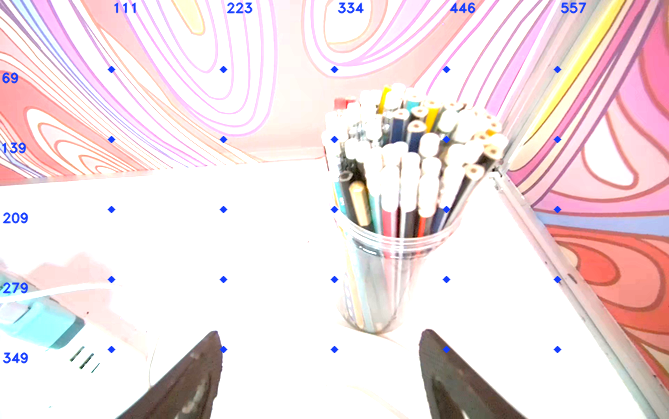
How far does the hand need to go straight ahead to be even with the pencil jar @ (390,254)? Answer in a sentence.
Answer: The approach-axis offset between the TCP and the pencil jar @ (390,254) is 1.6 inches.
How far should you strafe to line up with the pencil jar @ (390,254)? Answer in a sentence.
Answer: The TCP must translate sideways to align with the pencil jar @ (390,254), by 1.4 inches to the right.
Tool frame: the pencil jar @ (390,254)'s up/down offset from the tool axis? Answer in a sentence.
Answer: In the gripper frame, the vertical correction needed to align with the pencil jar @ (390,254) is 0.4 inches up.
